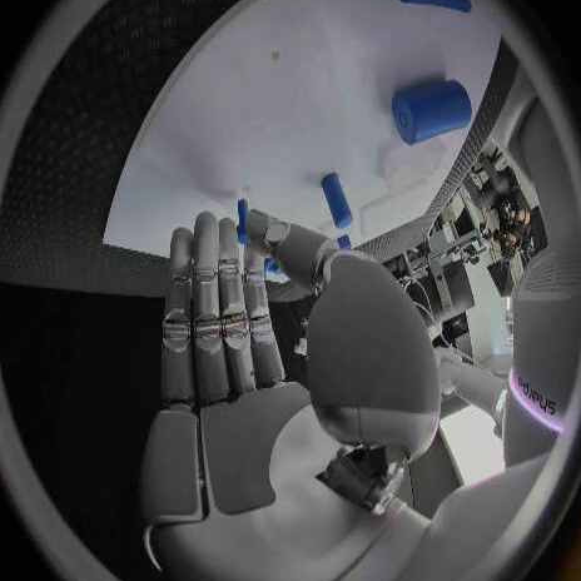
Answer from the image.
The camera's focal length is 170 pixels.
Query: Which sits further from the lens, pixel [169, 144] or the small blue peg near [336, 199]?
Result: the small blue peg near [336, 199]
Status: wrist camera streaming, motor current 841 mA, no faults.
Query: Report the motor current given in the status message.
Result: The motor current is 841 mA.
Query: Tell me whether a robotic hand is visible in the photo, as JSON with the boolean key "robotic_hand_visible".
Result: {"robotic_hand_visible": true}
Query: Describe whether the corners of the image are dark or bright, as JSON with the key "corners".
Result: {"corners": "dark"}
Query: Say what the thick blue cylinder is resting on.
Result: The thick blue cylinder is resting on a white tabletop.
